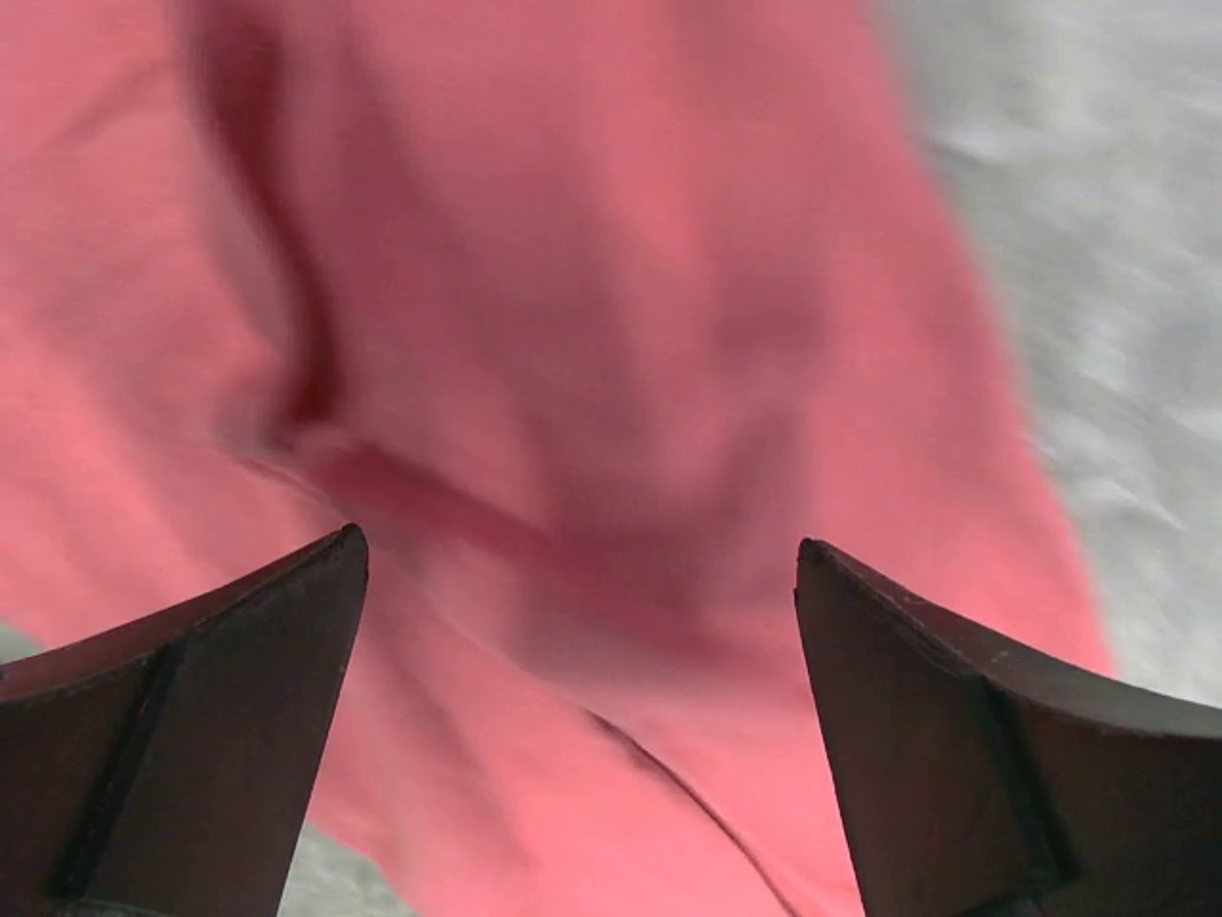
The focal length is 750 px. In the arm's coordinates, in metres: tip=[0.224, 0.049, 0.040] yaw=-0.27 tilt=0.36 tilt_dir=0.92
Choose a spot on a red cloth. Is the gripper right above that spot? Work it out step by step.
Red cloth: at (596, 304)
Spot straight below the gripper: (566, 473)
Offset right in the image ≈ 0.007 m
Offset up in the image ≈ 0.041 m
Image right, in the arm's axes = (cos(yaw), sin(yaw)) = (cos(-0.27), sin(-0.27)) = (0.964, -0.267)
Image up, in the arm's axes = (-sin(yaw), cos(yaw)) = (0.267, 0.964)
Move = offset right × image right + offset up × image up = 0.007 × (0.964, -0.267) + 0.041 × (0.267, 0.964) = (0.018, 0.038) m
Goal = tip + move = (0.224, 0.049) + (0.018, 0.038) = (0.242, 0.087) m
Length of the move = √(0.018² + 0.038²) = 0.042 m
Lined up (within 0.02 m)? 0.042 ≥ 0.02, so no
